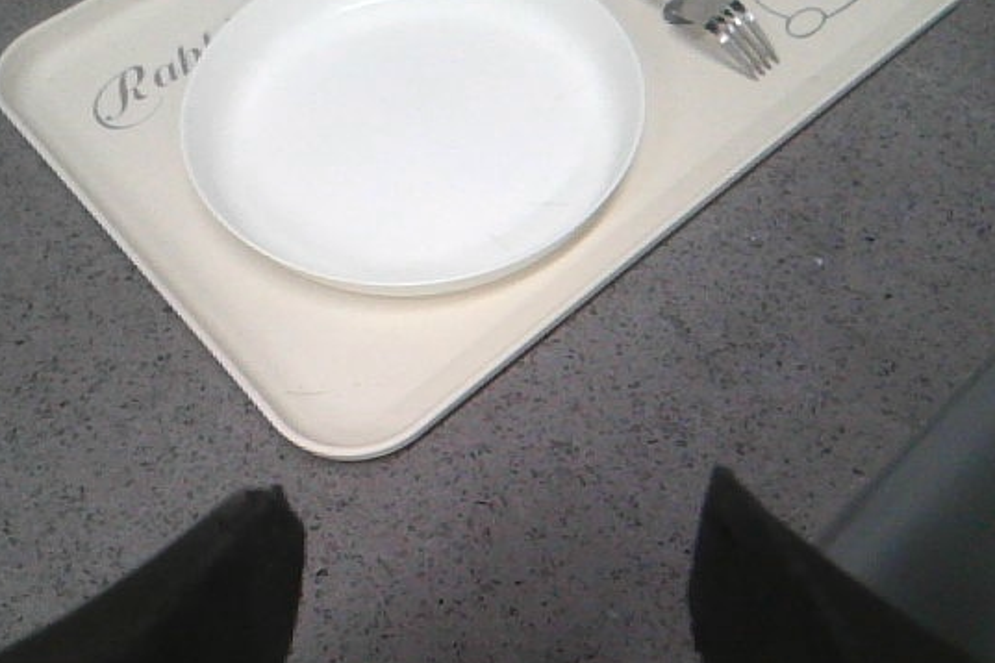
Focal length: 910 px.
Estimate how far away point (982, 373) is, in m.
0.32
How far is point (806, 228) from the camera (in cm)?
35.0
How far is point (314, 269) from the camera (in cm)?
34.1
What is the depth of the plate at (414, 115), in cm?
36.2
